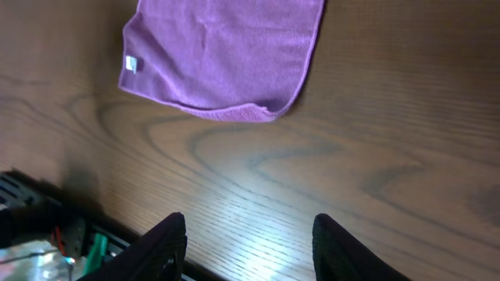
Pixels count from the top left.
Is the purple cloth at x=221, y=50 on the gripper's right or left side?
left

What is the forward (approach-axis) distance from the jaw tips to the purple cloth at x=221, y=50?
about 29.5 cm

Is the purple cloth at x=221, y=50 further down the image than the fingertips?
no

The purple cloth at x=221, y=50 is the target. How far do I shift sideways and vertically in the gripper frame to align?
left by 3.8 cm, up by 3.8 cm

